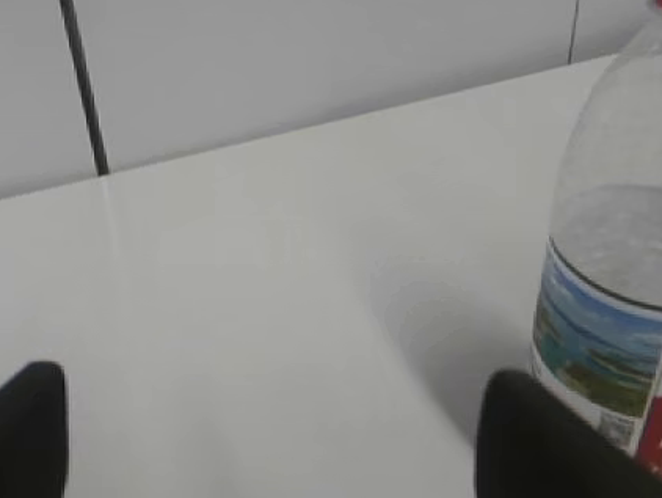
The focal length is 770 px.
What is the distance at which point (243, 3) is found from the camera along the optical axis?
1.663 feet

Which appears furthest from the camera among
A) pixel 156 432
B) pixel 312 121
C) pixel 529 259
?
pixel 312 121

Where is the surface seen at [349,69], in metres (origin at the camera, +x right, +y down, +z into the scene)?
(0.014, -0.135, 0.576)

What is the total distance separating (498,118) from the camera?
57.8cm

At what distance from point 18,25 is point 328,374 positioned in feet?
0.92

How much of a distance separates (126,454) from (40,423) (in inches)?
9.25

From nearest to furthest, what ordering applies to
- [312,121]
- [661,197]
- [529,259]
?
[661,197] < [529,259] < [312,121]

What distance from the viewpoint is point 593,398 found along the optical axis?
0.27m

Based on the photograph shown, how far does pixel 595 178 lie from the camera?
0.24 metres

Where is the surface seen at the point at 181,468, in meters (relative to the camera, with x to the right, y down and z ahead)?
(-0.062, 0.090, 0.321)

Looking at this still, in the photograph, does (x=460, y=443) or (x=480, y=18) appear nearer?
(x=460, y=443)

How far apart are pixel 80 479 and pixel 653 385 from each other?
0.713 ft

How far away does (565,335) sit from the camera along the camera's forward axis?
264 mm

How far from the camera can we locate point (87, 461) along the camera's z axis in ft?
1.06

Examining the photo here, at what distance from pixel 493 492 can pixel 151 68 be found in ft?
1.45

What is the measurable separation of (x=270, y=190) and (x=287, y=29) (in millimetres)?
125

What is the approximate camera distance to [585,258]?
0.25 m

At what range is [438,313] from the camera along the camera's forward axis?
405mm

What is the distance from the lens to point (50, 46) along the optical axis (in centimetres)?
46.3

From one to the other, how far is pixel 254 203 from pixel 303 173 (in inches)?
1.88

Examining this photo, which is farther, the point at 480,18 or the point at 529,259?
the point at 480,18

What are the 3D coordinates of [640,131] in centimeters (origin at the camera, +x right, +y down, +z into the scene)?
(8.9, -3.4, 23.1)

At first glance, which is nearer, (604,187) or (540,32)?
(604,187)
